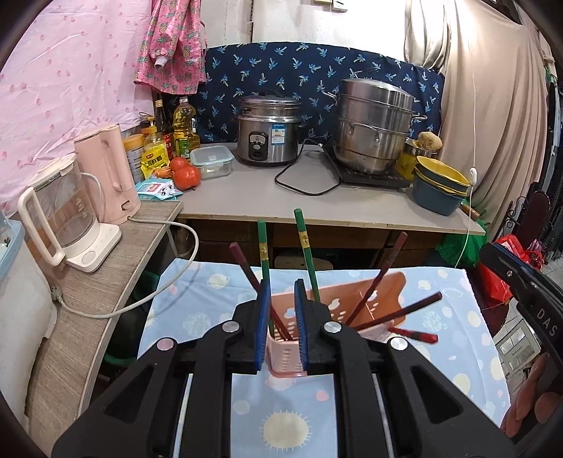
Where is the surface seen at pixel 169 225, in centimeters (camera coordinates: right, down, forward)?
(-27.0, -0.8, 46.9)

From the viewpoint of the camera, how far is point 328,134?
101.5 centimetres

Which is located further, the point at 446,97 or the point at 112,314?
the point at 446,97

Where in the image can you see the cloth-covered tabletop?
(454, 331)

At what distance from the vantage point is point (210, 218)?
549mm

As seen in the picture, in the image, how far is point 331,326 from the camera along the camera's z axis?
77 mm

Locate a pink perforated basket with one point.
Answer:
(384, 296)

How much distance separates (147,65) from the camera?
53.9 cm

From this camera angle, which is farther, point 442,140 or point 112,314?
point 442,140

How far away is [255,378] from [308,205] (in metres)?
0.454

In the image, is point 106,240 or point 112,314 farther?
point 106,240

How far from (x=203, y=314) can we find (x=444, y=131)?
1188 millimetres

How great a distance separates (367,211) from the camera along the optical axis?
59.5cm

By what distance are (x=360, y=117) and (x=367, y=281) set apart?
0.562 m

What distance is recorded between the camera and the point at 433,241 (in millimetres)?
748

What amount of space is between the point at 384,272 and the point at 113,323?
0.414 m

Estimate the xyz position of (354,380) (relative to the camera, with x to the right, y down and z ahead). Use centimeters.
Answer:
(2.1, 4.5, 5.0)

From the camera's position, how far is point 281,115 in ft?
2.262

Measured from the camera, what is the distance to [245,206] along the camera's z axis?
1.899 feet
